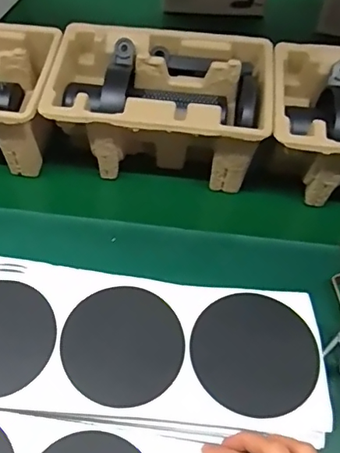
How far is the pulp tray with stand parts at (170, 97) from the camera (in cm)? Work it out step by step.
Edges: (37, 108), (272, 108)
Actual size ≈ 25.9 cm
Size in pixels = 272 - 37 = 235 px
Focal length ≈ 500 px
Distance = focal length · actual size / size in pixels = 500 · 25.9 / 235 = 55.1 cm
